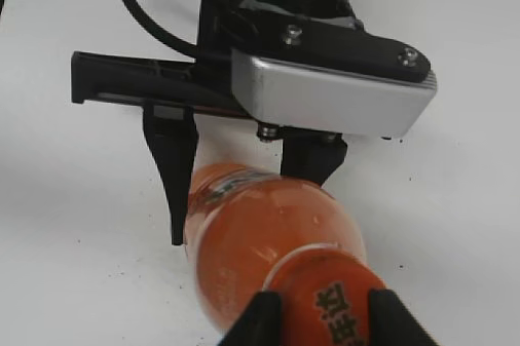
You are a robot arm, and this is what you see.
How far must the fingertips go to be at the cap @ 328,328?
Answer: That's about 0.5 centimetres.
